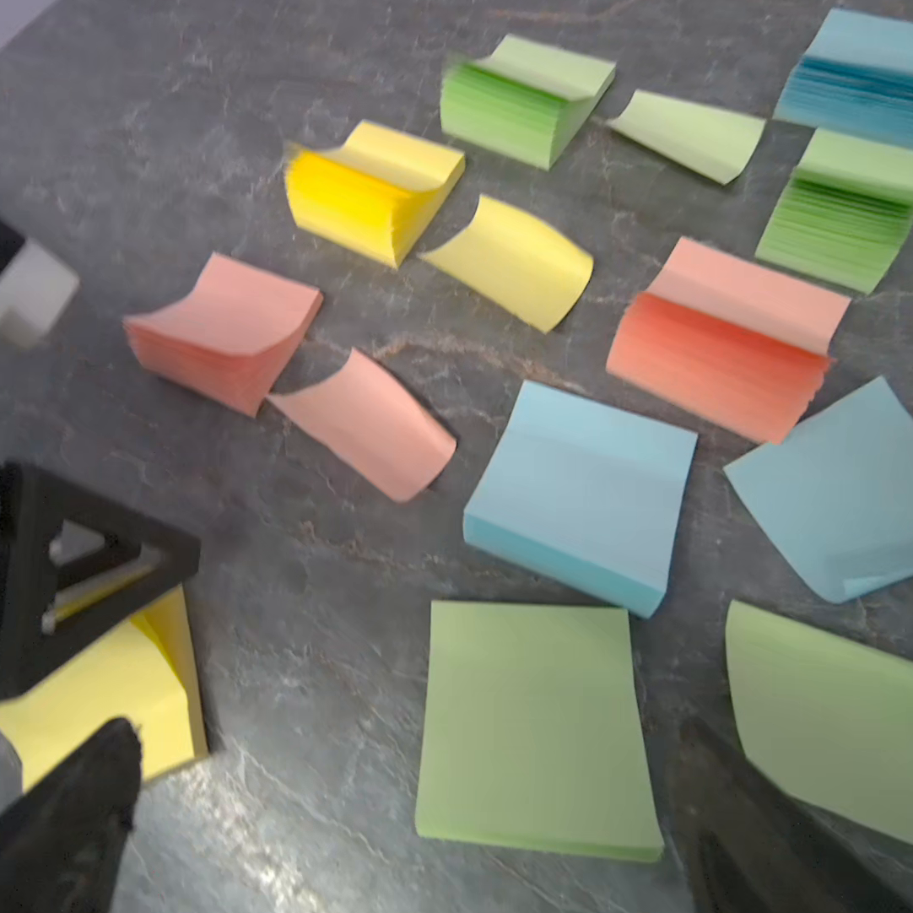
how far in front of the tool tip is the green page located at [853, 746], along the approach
approx. 69 millimeters
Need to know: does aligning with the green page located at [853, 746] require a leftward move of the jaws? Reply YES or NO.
NO
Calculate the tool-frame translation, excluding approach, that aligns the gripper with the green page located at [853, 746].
right: 156 millimeters; down: 90 millimeters
